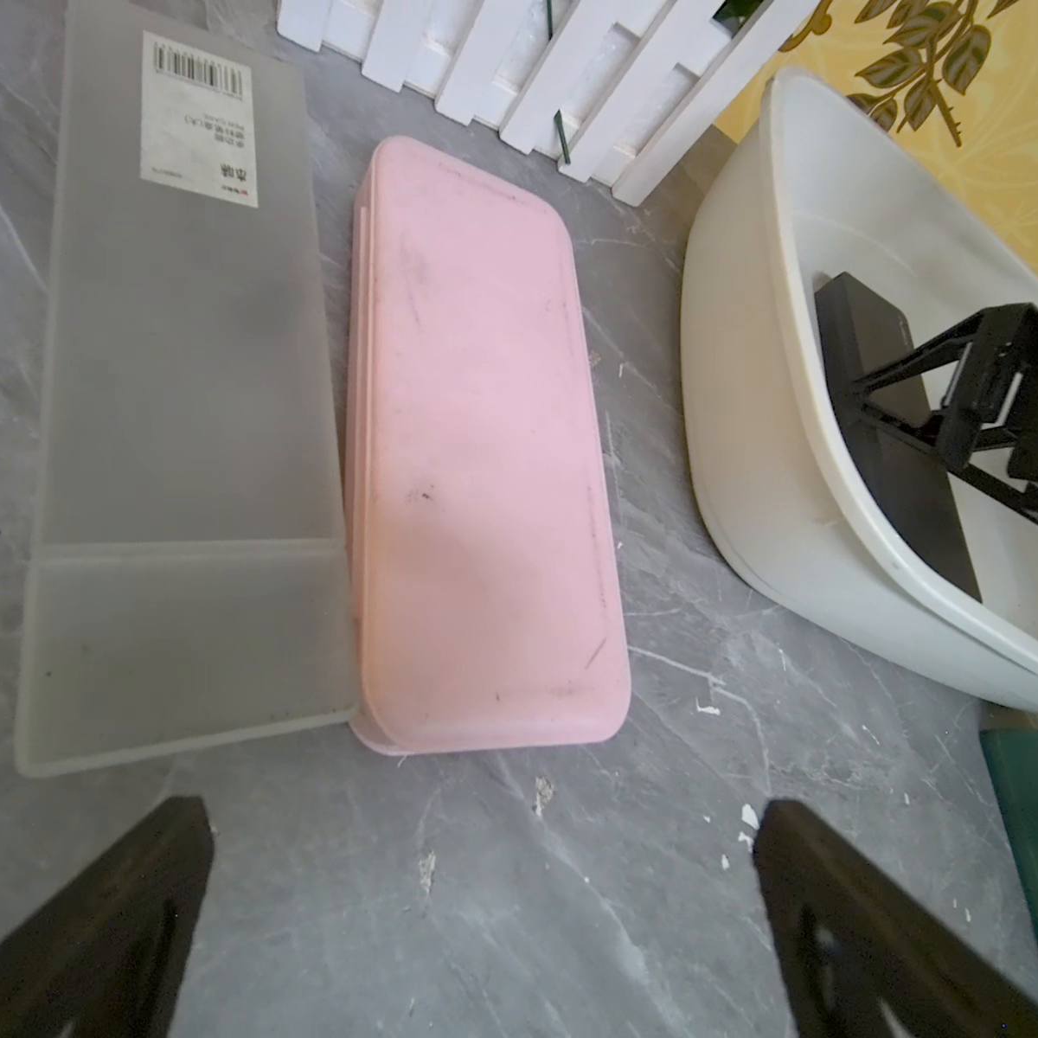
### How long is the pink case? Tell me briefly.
I make the pink case about 19.7 cm.

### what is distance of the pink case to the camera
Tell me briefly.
Looks like 16.4 cm.

